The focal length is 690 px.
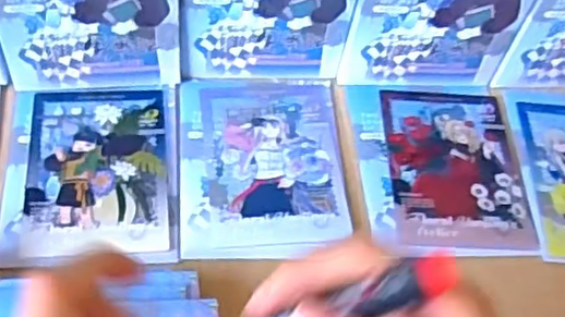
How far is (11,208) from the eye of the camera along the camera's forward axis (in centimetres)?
42.2

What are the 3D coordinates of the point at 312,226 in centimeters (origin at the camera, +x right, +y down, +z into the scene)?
(1.9, 4.4, 44.1)

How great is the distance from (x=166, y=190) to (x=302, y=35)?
5.58 inches

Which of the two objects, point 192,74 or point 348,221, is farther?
point 192,74

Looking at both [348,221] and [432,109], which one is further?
[432,109]

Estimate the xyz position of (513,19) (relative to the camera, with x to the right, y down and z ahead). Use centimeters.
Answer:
(15.5, -9.4, 47.5)

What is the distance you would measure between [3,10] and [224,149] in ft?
0.537

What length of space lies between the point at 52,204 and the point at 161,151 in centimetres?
7.9

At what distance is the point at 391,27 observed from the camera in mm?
471

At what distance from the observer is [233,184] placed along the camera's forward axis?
1.473 feet

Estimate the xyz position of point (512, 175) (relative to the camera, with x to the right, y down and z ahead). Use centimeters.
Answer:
(15.7, 1.2, 48.0)

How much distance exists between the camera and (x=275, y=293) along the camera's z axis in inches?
9.29

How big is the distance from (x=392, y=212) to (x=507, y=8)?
0.511 feet

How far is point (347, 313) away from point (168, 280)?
179 mm

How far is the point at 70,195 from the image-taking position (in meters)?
0.433

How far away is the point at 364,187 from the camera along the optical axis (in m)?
0.462

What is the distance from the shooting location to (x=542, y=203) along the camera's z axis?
1.543 ft

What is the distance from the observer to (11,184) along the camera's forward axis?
0.432 metres

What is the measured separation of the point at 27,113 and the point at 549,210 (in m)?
0.359

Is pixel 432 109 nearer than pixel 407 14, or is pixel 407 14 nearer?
pixel 407 14

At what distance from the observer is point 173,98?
0.488 m
